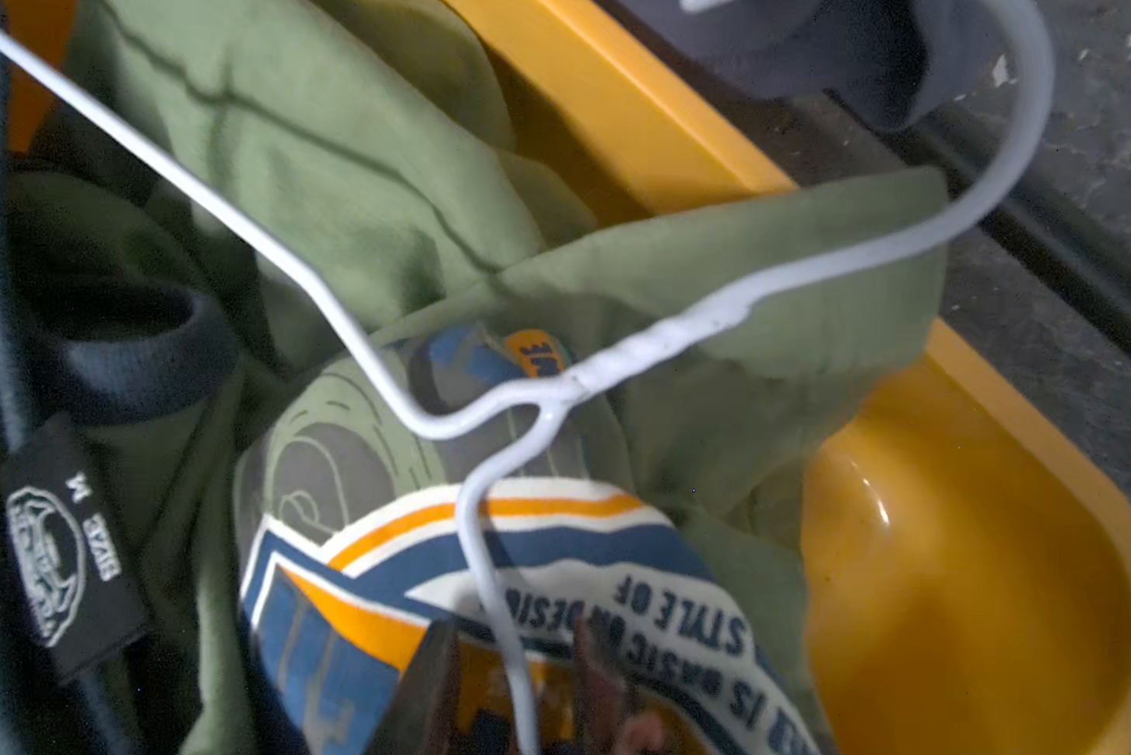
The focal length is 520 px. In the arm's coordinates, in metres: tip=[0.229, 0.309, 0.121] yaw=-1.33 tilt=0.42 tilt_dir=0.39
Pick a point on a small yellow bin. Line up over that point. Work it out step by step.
Small yellow bin: at (991, 623)
Going straight down, the gripper lands at: (524, 642)
Gap right in the image ≈ 0.135 m
Gap up in the image ≈ -0.029 m (measured in the arm's xy plane; from this camera angle, the point appears above the landing spot)
Image right, in the arm's axes = (cos(yaw), sin(yaw)) = (cos(-1.33), sin(-1.33)) = (0.238, -0.971)
Image up, in the arm's axes = (-sin(yaw), cos(yaw)) = (0.971, 0.238)
Move = gap right × image right + gap up × image up = 0.135 × (0.238, -0.971) + (-0.029) × (0.971, 0.238) = (0.004, -0.138) m
Target = tip + move = (0.229, 0.309) + (0.004, -0.138) = (0.233, 0.171) m
Distance to move = √(0.004² + (-0.138)²) = 0.138 m
Lined up to begin with (within 0.02 m)? 0.138 ≥ 0.02, so no
